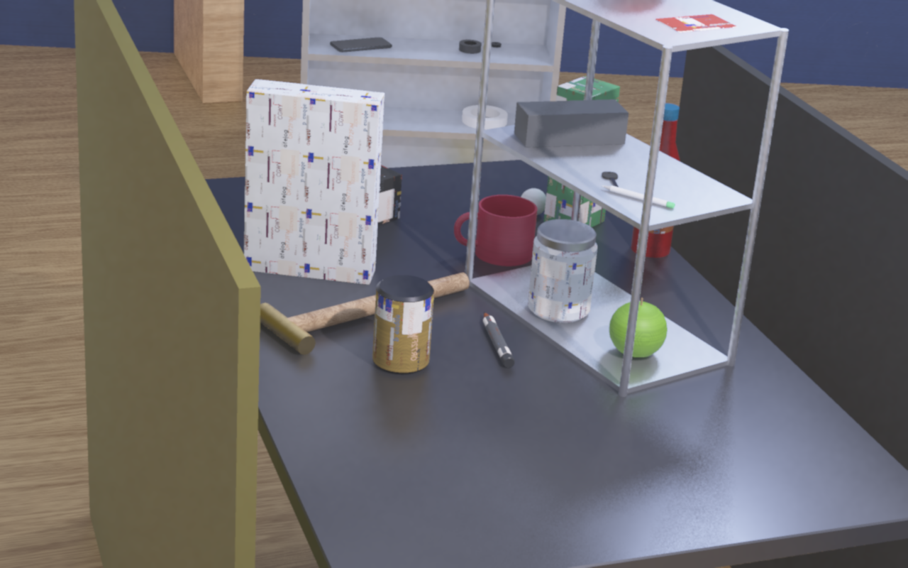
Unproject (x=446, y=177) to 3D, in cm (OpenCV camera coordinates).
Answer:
(-1.2, -17.7, 276.1)

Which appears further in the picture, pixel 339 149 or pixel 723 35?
pixel 339 149

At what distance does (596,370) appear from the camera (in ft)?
7.125

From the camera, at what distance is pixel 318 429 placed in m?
2.002

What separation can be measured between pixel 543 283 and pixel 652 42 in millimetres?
436

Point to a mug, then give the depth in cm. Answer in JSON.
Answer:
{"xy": [503, 230], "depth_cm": 243.7}

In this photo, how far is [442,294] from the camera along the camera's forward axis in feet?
7.681

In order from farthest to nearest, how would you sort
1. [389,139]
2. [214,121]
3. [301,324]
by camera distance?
[214,121] > [389,139] > [301,324]

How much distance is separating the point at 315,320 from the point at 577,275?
1.176 ft

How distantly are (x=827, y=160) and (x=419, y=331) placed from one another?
74.5cm

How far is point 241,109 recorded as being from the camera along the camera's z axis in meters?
4.776

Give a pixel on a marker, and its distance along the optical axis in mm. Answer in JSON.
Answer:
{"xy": [498, 341], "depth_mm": 2211}

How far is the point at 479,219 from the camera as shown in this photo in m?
2.460

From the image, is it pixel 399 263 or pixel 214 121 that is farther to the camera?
pixel 214 121

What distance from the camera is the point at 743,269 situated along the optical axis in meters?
2.163

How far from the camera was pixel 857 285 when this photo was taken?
2435 millimetres

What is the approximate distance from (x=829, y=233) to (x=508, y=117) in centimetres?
186.3

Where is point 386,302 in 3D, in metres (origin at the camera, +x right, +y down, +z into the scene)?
(-0.085, 0.023, 2.100)

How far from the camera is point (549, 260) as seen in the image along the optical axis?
2250 millimetres
